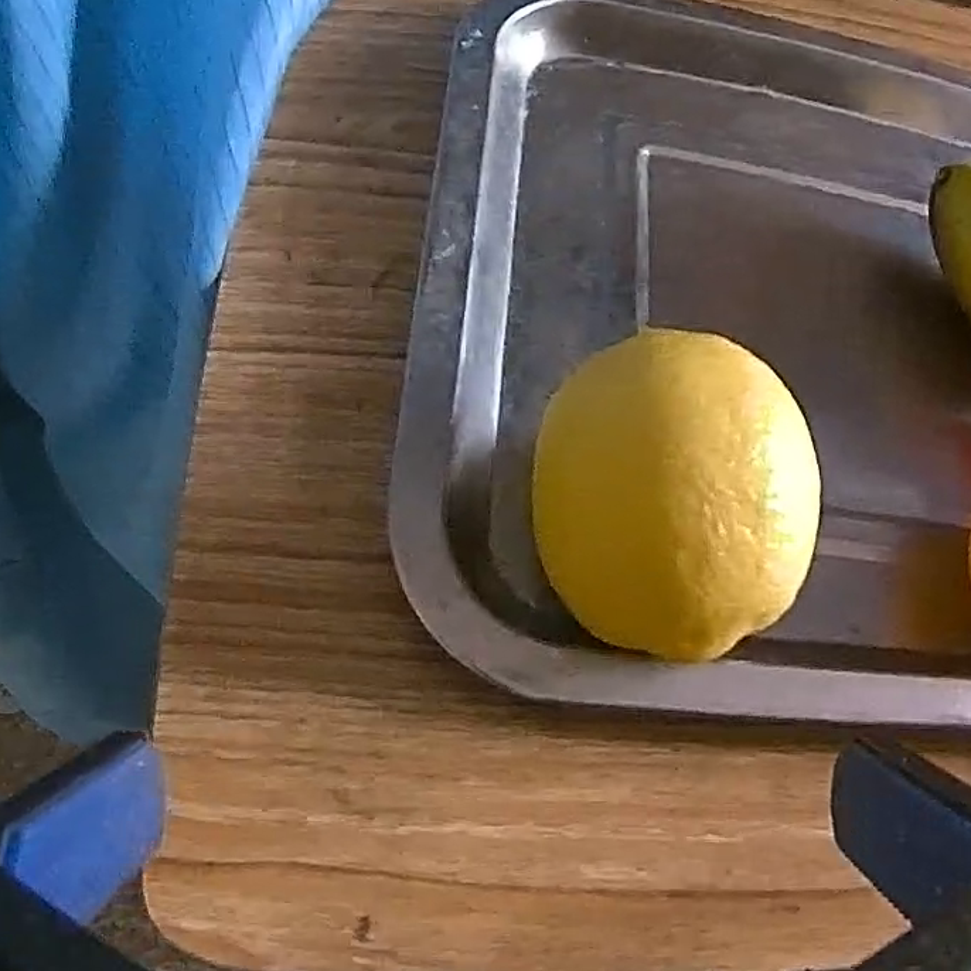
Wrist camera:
Prompt: Getting the steel tray located at (473, 299) to the lemon means moving it which way on screen, right or left?
Response: right

Prompt: Is the lemon too wide to grasp if the fingers open to 10 centimeters? Answer yes or no.
Response: no

Prompt: in the photo, does the steel tray located at (473, 299) have to go down or up to get to the lemon?
Response: down

